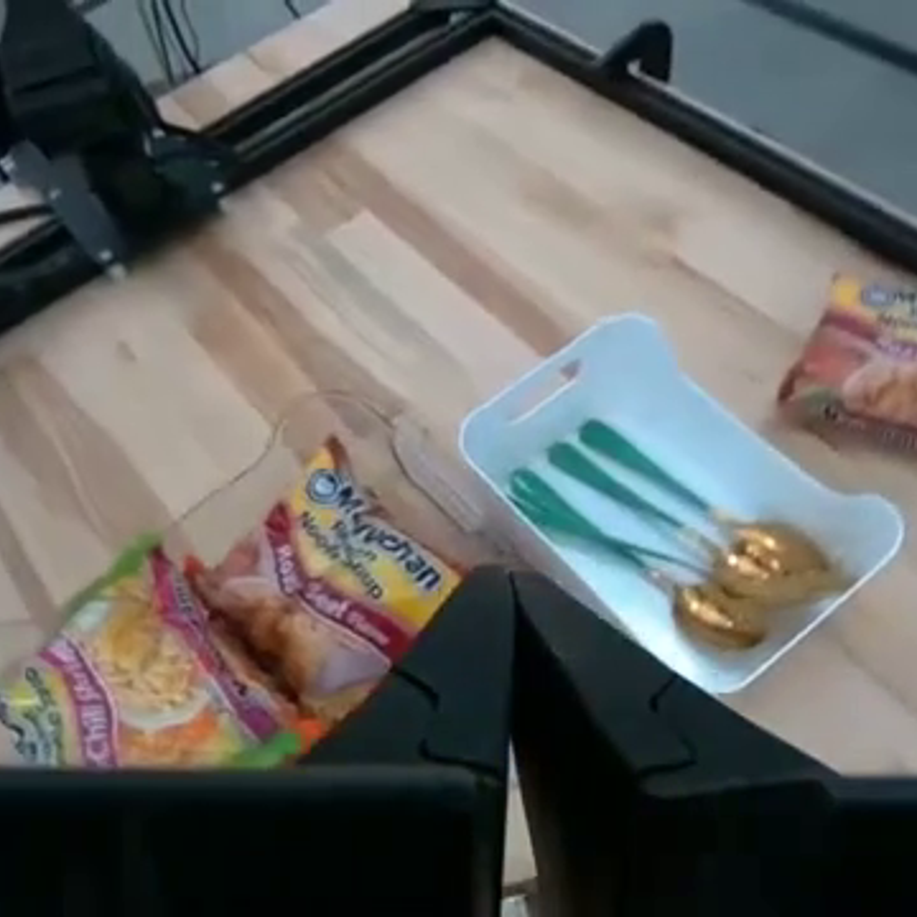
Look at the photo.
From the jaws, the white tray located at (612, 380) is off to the right as seen in the photo.
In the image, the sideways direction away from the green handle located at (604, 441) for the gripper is left.
